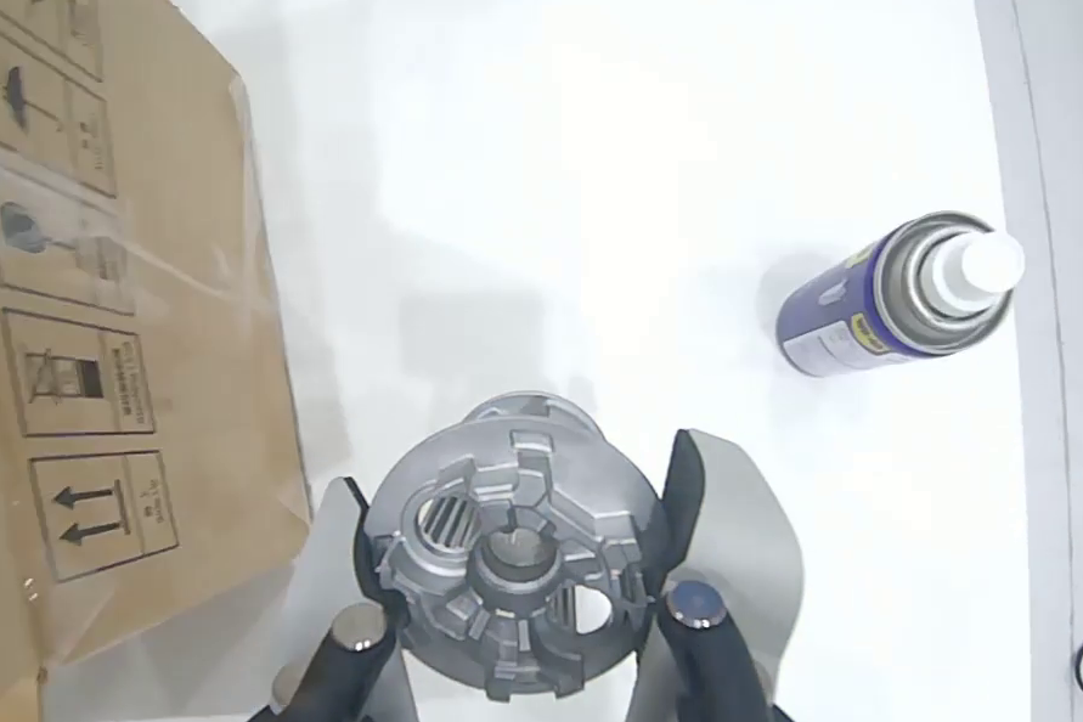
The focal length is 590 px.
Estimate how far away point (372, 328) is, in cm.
28.9
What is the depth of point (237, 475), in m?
0.24
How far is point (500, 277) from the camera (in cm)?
28.3
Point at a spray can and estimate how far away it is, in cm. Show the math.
Pixel: (886, 294)
Edge pixels: (873, 244), (930, 358)
Apparent size = √((930 - 873)² + (358 - 244)²) = 127 px
Actual size ≈ 4.3 cm
Distance = focal length × actual size / apparent size = 590 × 4.3 / 127 = 20.0 cm
